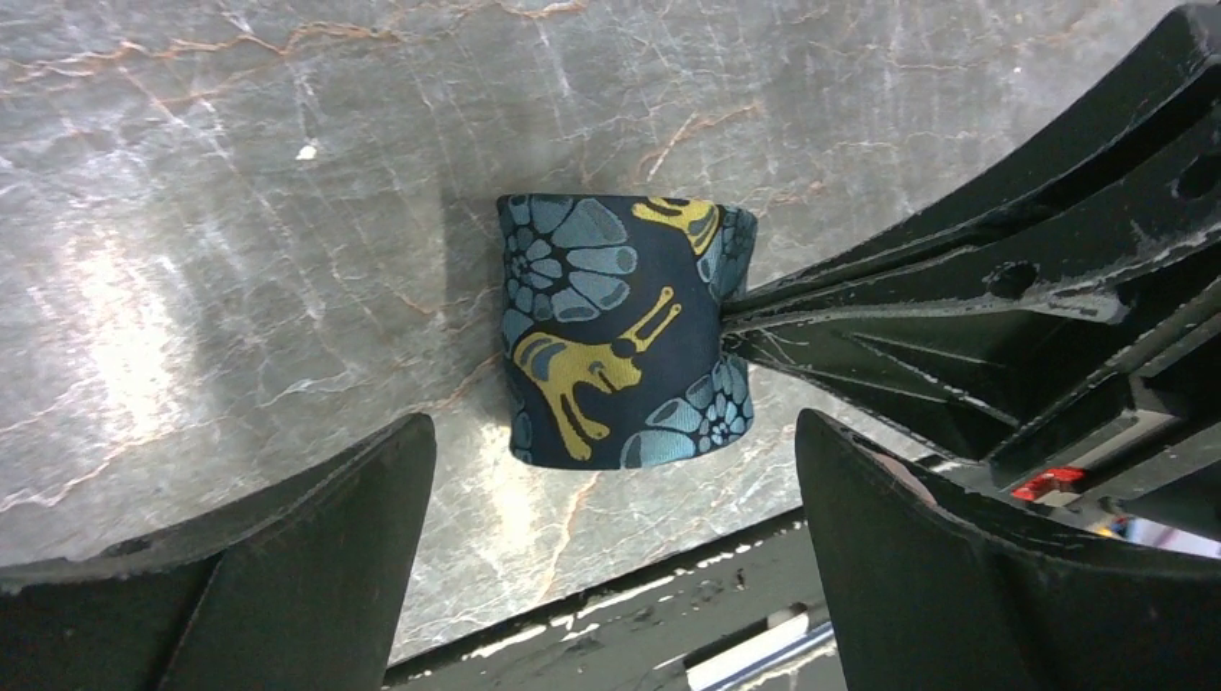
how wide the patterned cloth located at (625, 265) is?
5.7 cm
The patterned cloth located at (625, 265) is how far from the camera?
15.3 cm
